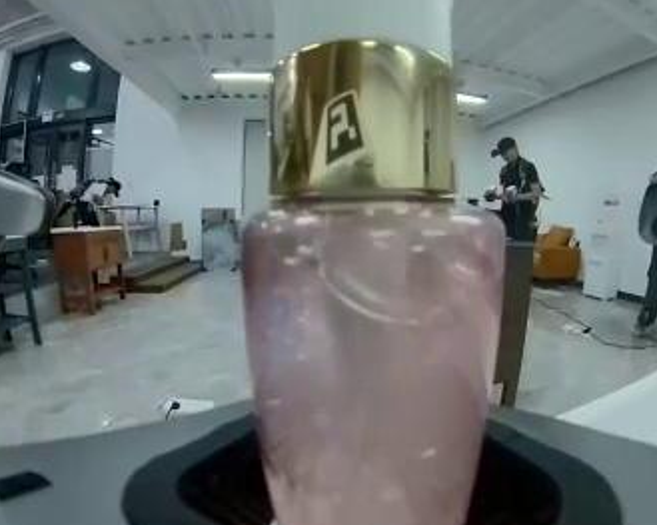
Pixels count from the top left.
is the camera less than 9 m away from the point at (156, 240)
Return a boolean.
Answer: true
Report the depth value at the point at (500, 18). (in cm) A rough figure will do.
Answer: 211 cm
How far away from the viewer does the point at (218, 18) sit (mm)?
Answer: 2536 mm
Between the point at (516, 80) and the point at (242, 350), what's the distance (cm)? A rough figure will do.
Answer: 431 cm
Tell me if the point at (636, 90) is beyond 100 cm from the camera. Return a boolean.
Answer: true
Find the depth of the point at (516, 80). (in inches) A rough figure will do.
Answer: 121 in
